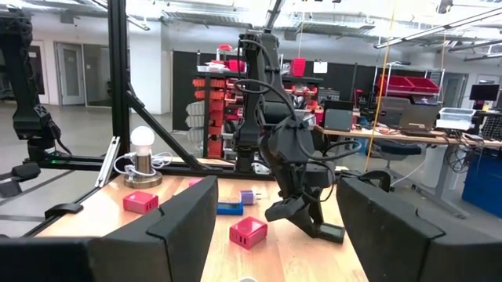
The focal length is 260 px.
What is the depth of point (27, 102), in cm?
66.0
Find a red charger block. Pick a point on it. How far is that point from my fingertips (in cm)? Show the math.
Where the fingertips would meet: pixel (277, 186), depth ≈ 10.9 cm
Red charger block: pixel (248, 231), depth ≈ 44.2 cm
Ahead = object depth − fingertip depth = 44.2 − 10.9 = 33.3 cm
Right of the fingertips ≈ -1.8 cm
Down from the fingertips ≈ 13.6 cm
Distance = √(ahead² + right² + down²) = √(33.3² + (-1.8)² + 13.6²) = 36.0 cm
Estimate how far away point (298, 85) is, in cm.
230.1
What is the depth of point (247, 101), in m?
0.690
